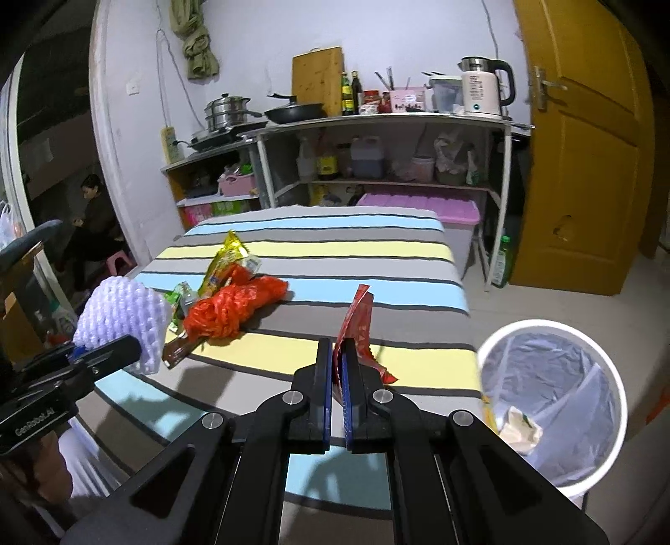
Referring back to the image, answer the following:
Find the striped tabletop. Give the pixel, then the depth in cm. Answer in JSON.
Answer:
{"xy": [390, 247], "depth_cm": 37.9}

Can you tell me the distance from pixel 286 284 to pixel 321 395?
0.230 m

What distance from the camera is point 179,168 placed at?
1251mm

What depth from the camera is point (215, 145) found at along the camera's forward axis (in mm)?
1071

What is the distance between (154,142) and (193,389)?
4.975 ft

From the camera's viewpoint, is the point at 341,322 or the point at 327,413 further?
the point at 341,322

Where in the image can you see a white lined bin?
(549, 398)

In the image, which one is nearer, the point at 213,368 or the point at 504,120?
the point at 213,368

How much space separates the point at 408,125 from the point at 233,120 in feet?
2.987

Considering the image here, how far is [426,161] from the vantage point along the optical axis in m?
1.047

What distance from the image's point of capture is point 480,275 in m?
1.101

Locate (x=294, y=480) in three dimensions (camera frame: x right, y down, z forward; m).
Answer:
(-0.027, 0.138, 0.139)

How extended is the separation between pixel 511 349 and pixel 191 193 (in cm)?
165.7

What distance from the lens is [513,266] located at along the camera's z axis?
0.958m

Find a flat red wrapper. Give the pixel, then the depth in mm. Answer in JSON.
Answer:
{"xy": [356, 323], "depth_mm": 135}

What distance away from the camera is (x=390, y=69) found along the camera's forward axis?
0.810 meters

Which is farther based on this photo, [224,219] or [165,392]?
[224,219]

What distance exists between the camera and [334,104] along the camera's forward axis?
107.3 centimetres

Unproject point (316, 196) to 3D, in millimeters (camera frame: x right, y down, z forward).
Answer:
(-94, -482, 1414)

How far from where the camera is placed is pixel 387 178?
1.156 meters
